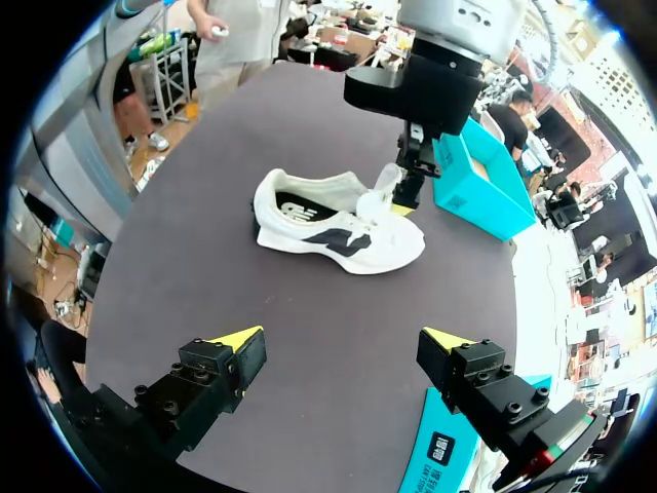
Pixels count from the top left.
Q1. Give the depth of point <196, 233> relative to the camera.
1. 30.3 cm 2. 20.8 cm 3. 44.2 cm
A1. 1

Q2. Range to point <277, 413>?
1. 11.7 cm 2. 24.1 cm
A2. 2

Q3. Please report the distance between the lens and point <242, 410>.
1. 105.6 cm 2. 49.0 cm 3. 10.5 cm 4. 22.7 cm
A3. 4

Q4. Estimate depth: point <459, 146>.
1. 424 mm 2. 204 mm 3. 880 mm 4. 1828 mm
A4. 1

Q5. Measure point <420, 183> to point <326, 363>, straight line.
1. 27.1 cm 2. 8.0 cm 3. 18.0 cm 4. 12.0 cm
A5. 1

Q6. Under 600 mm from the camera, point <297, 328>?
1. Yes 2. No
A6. 1

